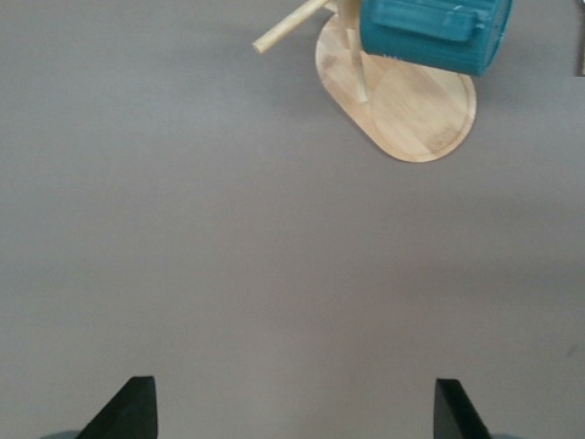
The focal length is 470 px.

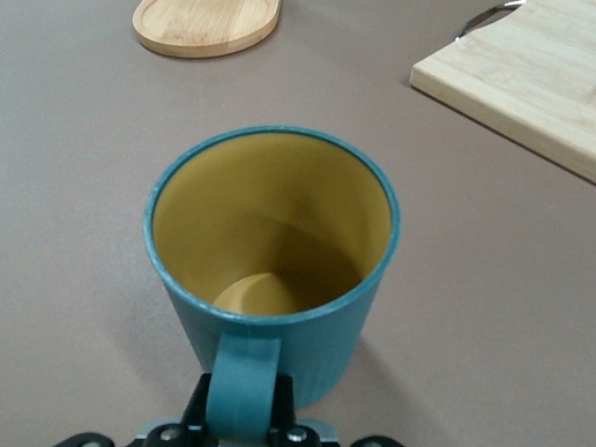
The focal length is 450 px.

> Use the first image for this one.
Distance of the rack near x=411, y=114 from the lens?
About 57.5 centimeters
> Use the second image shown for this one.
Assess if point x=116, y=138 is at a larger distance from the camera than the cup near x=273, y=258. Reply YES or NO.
YES
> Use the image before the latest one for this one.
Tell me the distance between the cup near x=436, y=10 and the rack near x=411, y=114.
About 25.8 centimeters
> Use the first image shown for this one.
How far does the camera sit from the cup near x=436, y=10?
About 32.2 centimeters
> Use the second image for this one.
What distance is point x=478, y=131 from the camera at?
About 32.6 centimeters
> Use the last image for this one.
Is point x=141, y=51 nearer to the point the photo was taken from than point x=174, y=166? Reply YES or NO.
NO
